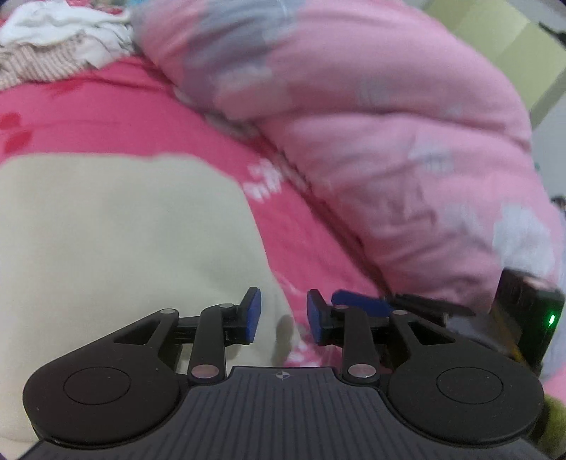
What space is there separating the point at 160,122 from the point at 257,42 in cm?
16.6

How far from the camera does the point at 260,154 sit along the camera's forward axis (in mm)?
367

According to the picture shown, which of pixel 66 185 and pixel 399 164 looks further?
pixel 399 164

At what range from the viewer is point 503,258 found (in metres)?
0.200

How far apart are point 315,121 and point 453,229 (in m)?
0.195

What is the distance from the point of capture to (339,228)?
326 millimetres

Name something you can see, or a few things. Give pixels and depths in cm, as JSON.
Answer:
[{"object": "pink quilt", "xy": [407, 142], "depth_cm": 24.5}]

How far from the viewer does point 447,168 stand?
23.1 cm

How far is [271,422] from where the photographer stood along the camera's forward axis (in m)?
0.043

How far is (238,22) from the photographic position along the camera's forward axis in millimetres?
246

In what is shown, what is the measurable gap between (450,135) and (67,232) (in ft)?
1.175

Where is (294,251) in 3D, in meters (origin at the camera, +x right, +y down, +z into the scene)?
(0.011, 0.020, 0.283)

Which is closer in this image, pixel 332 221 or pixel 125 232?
pixel 125 232

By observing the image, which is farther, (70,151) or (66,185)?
(70,151)

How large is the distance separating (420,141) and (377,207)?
0.285 ft

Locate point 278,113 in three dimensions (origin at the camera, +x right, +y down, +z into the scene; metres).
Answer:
(-0.007, -0.153, 0.318)

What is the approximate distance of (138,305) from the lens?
13.3 cm

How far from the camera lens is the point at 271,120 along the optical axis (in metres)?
0.335
